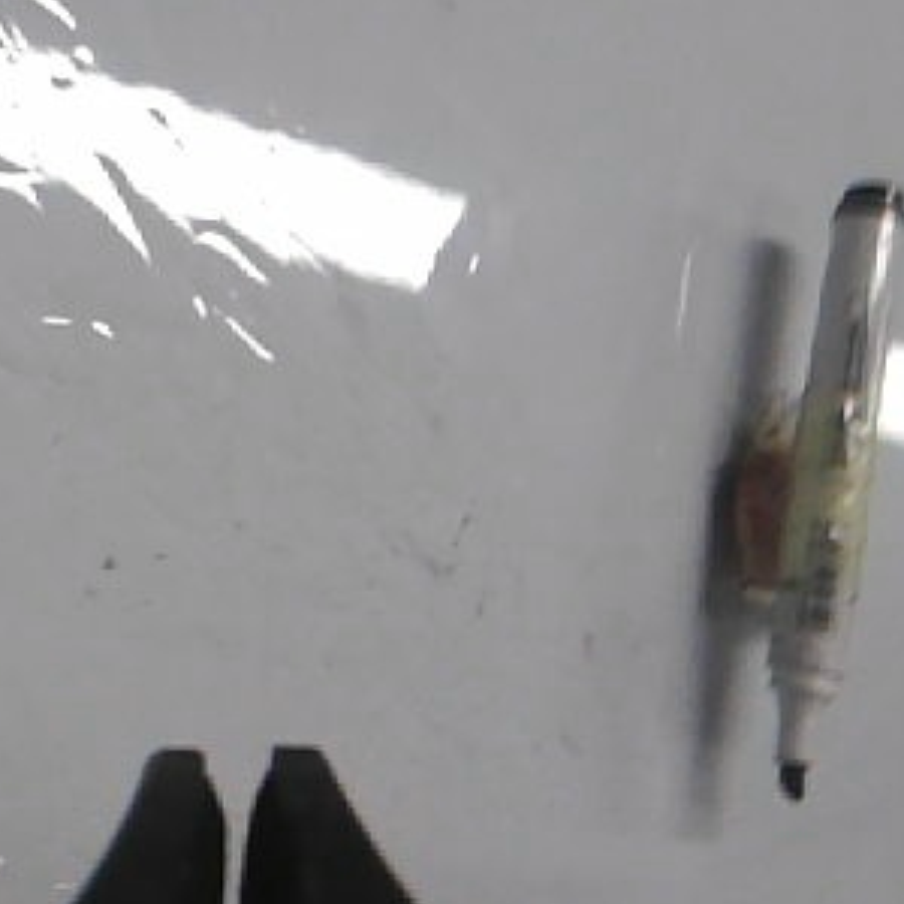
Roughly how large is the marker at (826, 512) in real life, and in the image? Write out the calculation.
True span ≈ 13.4 cm
Edge pixels: (790, 796), (869, 180)
Apparent span = √((869 − 790)² + (796 − 180)²) = 621 px
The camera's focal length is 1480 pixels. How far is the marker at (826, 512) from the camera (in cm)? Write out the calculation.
Depth = focal length × true span ÷ apparent span = 1480 × 13.4 ÷ 621 = 31.9 cm
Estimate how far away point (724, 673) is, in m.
0.32
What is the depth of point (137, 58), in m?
0.27
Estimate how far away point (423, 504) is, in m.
0.29
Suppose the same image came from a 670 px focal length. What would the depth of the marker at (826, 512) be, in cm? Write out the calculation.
Depth = focal length × true span ÷ apparent span = 670 × 13.4 ÷ 621 = 14.5 cm
